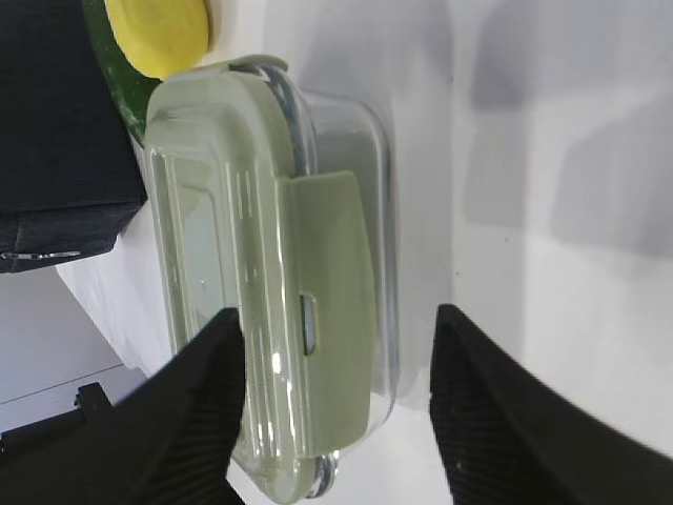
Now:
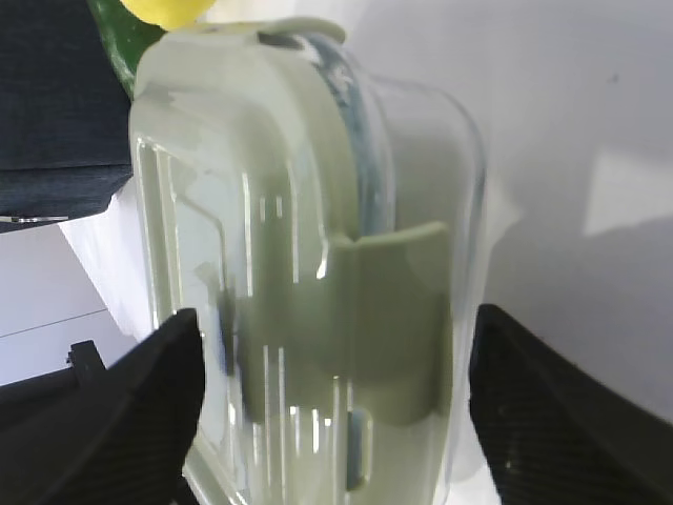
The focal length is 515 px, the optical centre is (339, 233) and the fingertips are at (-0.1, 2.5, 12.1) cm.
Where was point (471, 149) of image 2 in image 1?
[378, 136]
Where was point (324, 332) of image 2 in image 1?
[279, 239]
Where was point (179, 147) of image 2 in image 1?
[181, 147]
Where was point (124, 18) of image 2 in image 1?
[130, 76]
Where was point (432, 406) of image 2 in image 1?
[361, 295]
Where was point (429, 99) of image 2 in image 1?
[345, 103]
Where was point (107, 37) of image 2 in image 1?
[116, 92]
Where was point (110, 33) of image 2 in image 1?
[119, 89]
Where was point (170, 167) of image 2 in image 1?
[174, 166]
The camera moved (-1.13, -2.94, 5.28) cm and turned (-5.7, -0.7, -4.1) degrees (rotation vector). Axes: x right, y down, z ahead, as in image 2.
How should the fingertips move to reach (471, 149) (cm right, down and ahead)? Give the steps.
Same point in image 1: (378, 136)
Lens distortion: small
Without the rotation = (378, 136) rotated by (5.7, 0.7, 4.1) degrees = (394, 85)
Shift in x = 394 - 471 = -77 px
Pixels from centre = 394 - 339 = 55 px
Depth = (focal length × move right - pixels from centre × move ahead) / shift = (515 × (-1.13) - 55 × 5.28) / (-77) = (-581.95 - 290.4) / (-77) = -872.35 / (-77) = 11.3 cm
Right of the camera = (x - centre x) × depth / focal length = (471 - 339) × 11.3 / 515 = 2.9 cm
Down from the camera = (y - centre y) × depth / focal length = (149 - 233) × 11.3 / 515 = -1.8 cm
Offset = (right, down, depth) - fingertips = (2.9, -1.8, 11.3) - (-0.1, 2.5, 12.1) = (3.0, -4.3, -0.8) cm
Is that point where the fingertips would close? no
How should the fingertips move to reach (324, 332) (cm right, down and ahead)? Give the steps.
Same point in image 1: (279, 239)
Lens distortion: small
Without the rotation = (279, 239) rotated by (5.7, 0.7, 4.1) degrees = (287, 184)
Shift in y = 184 - 332 = -148 px
Pixels from centre = 184 - 233 = -49 px
Depth = (focal length × move down - pixels from centre × move ahead) / shift = (515 × (-2.94) - (-49) × 5.28) / (-148) = (-1514.1 - (-258.72)) / (-148) = -1255.38 / (-148) = 8.5 cm
Right of the camera = (x - centre x) × depth / focal length = (324 - 339) × 8.5 / 515 = -0.2 cm
Down from the camera = (y - centre y) × depth / focal length = (332 - 233) × 8.5 / 515 = 1.6 cm
Offset = (right, down, depth) - fingertips = (-0.2, 1.6, 8.5) - (-0.1, 2.5, 12.1) = (-0.1, -0.9, -3.6) cm
Is that point where the fingertips would close? no
